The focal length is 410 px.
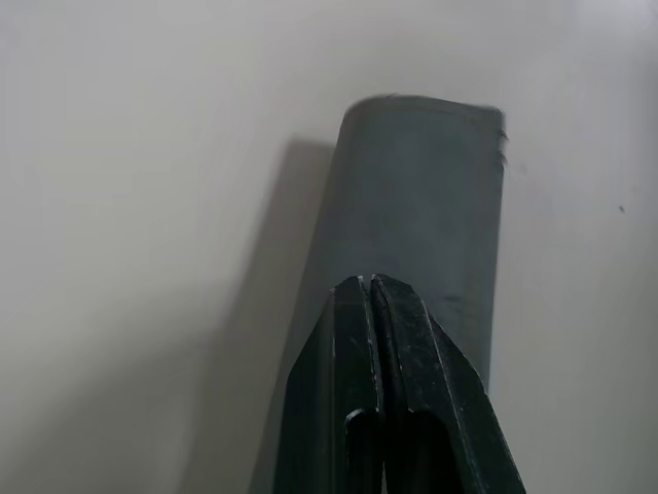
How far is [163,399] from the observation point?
111 millimetres

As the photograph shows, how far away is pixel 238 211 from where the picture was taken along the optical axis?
0.440 feet

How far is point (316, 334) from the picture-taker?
0.07 meters

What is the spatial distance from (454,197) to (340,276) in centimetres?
4.1

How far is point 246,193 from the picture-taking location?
5.39 inches

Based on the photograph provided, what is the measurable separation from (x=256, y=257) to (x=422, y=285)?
0.06 m

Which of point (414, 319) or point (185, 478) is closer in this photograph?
point (414, 319)

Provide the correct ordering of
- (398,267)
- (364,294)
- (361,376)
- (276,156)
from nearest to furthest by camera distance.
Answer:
1. (361,376)
2. (364,294)
3. (398,267)
4. (276,156)

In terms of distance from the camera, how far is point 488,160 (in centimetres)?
12.3

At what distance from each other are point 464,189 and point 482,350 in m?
0.05

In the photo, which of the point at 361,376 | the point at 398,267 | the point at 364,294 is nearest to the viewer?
the point at 361,376

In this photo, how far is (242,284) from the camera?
127 millimetres

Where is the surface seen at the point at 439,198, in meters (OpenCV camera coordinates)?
(0.032, -0.015, 0.115)

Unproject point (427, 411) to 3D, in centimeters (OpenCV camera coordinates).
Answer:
(1.4, 2.3, 5.6)

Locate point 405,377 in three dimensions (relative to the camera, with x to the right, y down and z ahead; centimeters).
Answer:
(1.2, 1.9, 6.1)

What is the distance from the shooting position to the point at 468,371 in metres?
0.07

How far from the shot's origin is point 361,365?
0.207 feet

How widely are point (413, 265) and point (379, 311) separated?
3.5 cm

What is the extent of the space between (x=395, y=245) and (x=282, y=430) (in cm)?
6.3

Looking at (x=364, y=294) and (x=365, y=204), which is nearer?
(x=364, y=294)

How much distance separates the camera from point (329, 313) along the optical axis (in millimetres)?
75

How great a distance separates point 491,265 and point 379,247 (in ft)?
0.12

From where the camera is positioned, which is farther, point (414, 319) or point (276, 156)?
point (276, 156)
